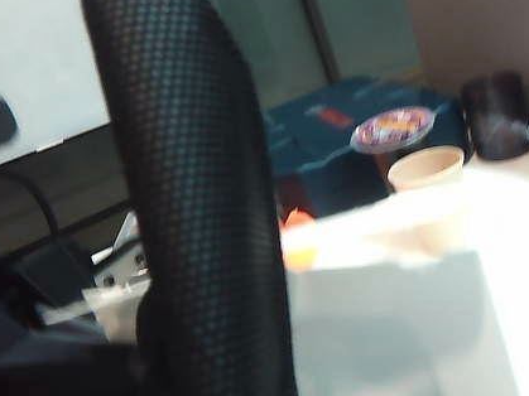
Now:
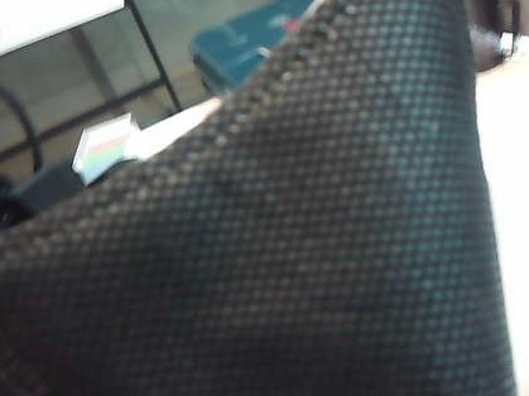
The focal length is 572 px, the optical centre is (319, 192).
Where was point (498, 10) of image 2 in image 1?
[524, 100]
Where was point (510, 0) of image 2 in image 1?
out of view
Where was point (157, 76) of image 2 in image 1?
hidden
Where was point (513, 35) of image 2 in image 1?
out of view
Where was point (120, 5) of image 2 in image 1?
hidden
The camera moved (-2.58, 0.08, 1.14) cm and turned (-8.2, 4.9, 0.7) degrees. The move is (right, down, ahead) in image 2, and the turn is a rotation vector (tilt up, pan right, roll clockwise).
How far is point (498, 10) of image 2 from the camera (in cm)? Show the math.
In image 1: (524, 100)
Lens distortion: small
Corrected for the turn = (524, 100) rotated by (8.2, -4.9, -0.7) degrees = (475, 15)
Parallax in x = 475 − 498 = -23 px
Pixels from centre = 475 − 319 = 156 px
Depth = (focal length × move right − pixels from centre × move ahead) / parallax = (572 × (-2.58) − 156 × 1.14) / (-23) = (-1475.76 − 177.84) / (-23) = -1653.6 / (-23) = 71.9 cm
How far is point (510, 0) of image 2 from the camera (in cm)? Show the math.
In image 1: out of view, so can't triangulate
Estimated depth ≈ 69.6 cm
